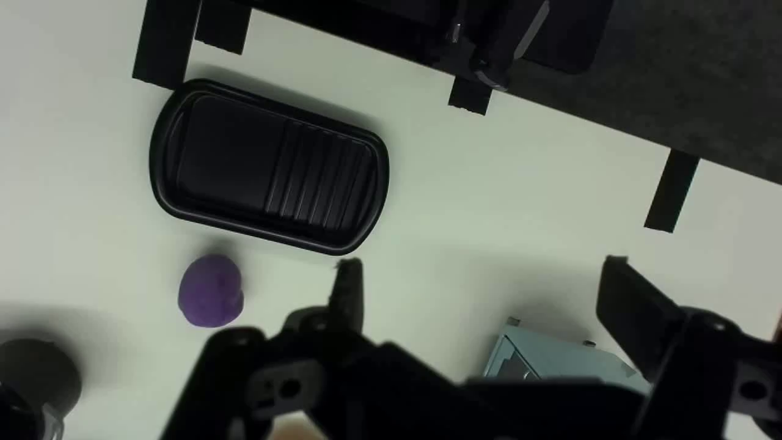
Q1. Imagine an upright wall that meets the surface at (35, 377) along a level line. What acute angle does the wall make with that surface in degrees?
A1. 5

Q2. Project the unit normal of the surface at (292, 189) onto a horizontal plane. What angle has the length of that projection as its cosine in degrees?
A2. 88

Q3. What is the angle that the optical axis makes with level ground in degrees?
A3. 72

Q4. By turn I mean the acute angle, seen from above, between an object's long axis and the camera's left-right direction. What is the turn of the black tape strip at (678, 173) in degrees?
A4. 77

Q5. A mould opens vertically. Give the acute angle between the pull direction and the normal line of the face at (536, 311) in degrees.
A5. 0

